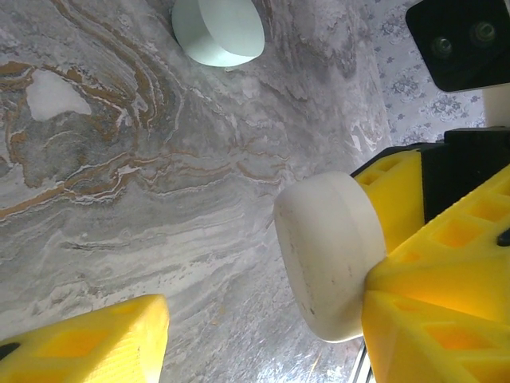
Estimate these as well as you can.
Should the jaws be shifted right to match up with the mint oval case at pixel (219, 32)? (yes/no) no
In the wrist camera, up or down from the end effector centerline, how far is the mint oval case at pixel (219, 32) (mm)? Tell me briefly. 77mm up relative to the gripper axis.
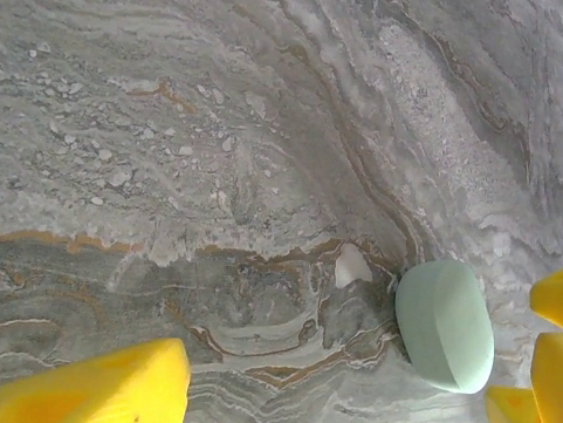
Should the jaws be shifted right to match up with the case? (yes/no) yes
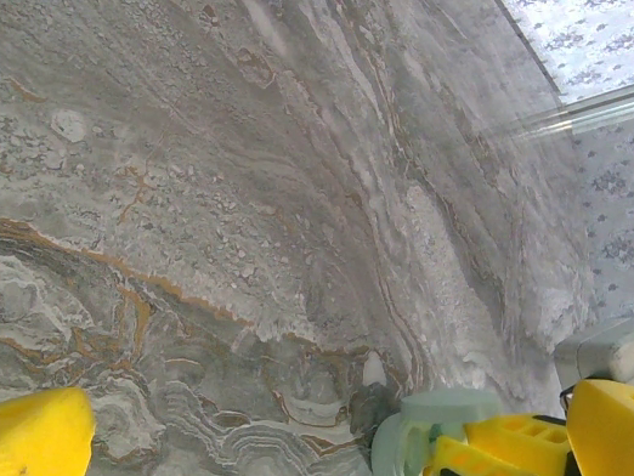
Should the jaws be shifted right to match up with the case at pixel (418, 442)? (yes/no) yes
